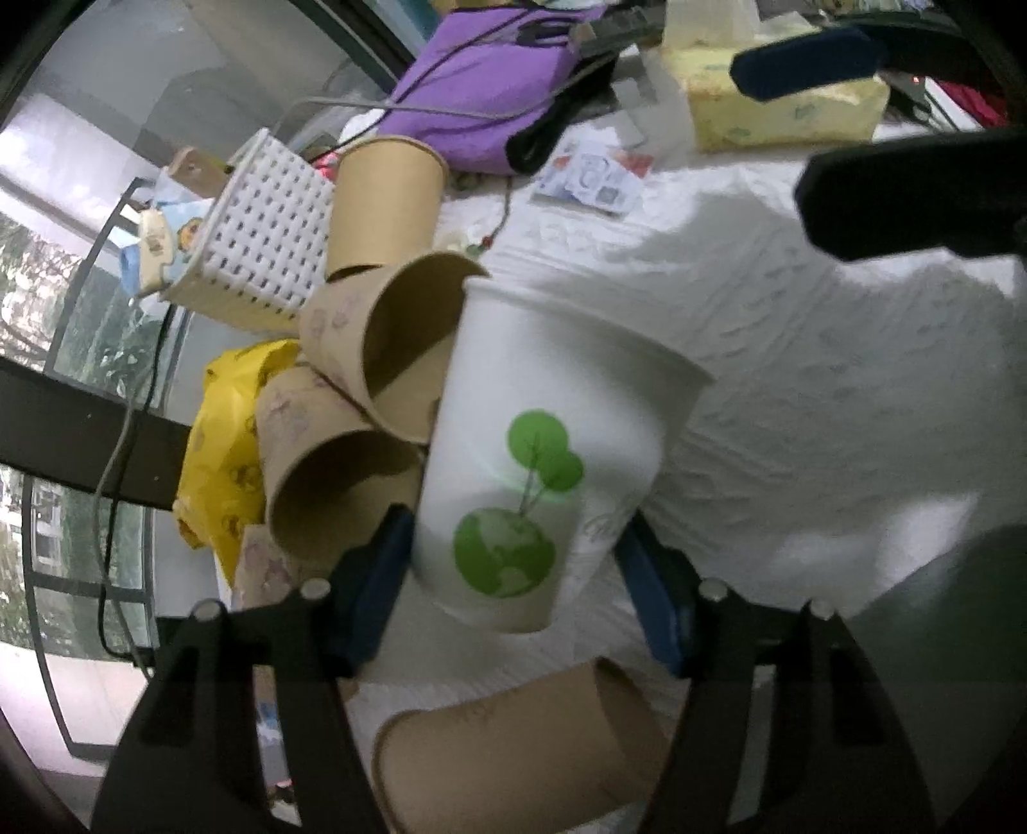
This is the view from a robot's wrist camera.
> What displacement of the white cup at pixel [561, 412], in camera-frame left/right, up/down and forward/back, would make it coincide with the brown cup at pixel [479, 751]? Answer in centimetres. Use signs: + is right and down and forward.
[-1.9, 9.7, 0.6]
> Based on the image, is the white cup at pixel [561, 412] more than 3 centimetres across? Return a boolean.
True
